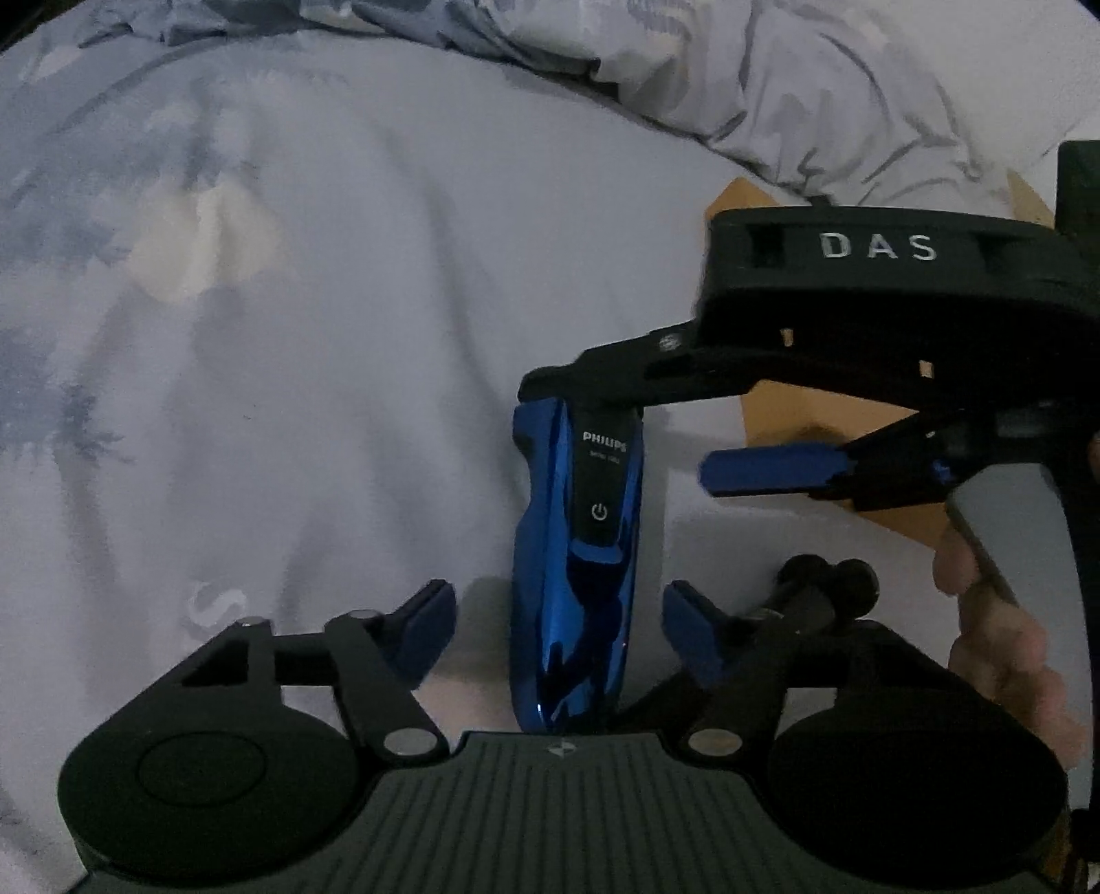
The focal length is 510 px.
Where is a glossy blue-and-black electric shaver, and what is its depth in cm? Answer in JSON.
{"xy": [576, 551], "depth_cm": 15.0}
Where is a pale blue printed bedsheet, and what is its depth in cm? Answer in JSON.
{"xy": [310, 344], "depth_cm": 17.3}
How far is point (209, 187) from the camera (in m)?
0.17
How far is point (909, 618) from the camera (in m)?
0.29
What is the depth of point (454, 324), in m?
0.21
